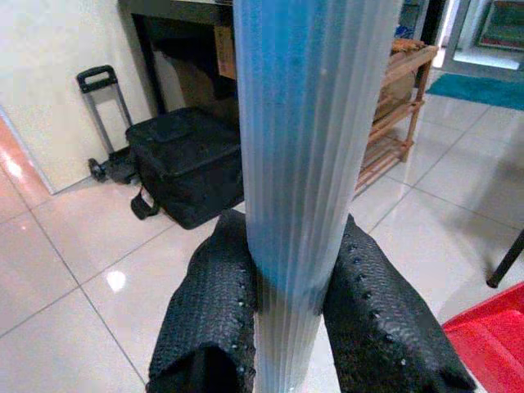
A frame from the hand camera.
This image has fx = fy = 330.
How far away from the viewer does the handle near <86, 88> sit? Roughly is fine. 1.2 m
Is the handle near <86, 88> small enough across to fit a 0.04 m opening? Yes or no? No
